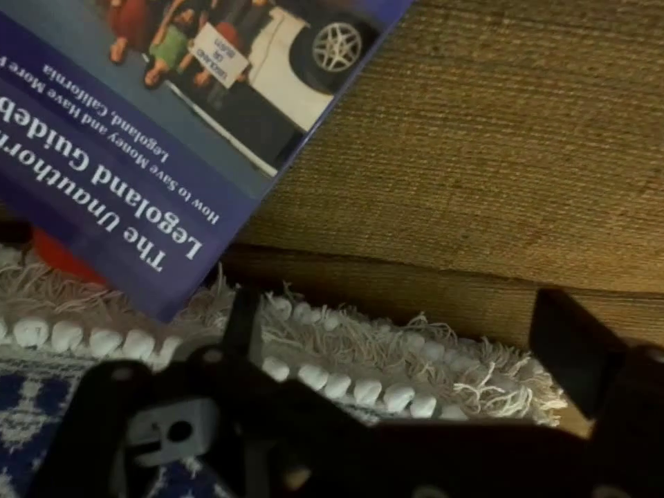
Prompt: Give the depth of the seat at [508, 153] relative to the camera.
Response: I'd say 28.4 centimetres.

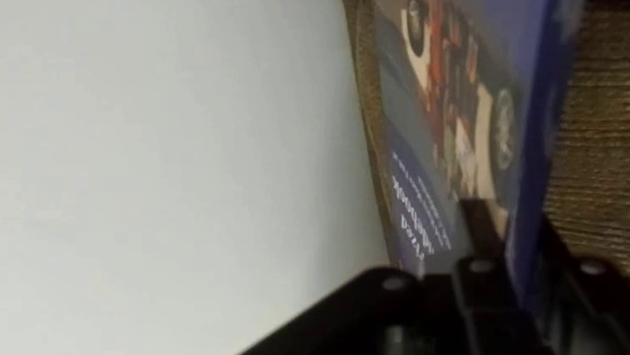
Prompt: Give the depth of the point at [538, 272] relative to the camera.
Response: I'd say 13.4 centimetres.

